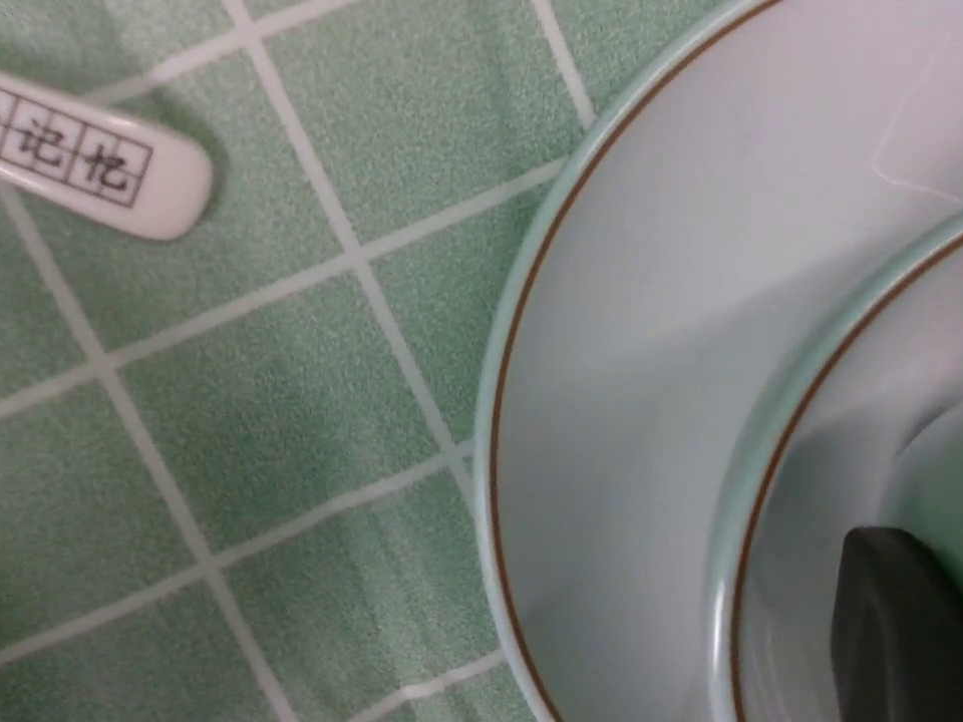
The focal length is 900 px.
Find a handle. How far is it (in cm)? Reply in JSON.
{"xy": [95, 158], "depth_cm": 13.8}
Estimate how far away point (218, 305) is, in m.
0.151
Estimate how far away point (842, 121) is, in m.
0.153
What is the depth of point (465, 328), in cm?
15.9
